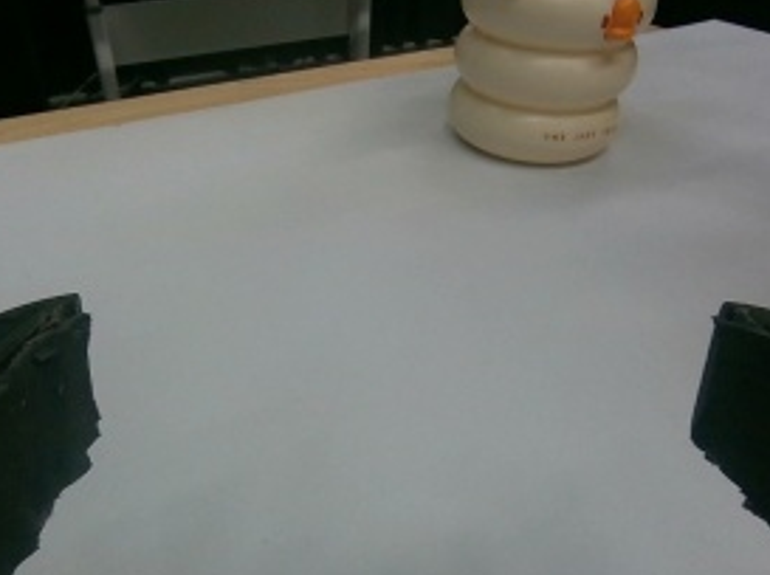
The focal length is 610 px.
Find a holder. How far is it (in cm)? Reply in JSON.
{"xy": [554, 60], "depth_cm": 31.8}
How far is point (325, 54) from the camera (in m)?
2.055
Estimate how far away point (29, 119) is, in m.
0.453
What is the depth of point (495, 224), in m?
0.307
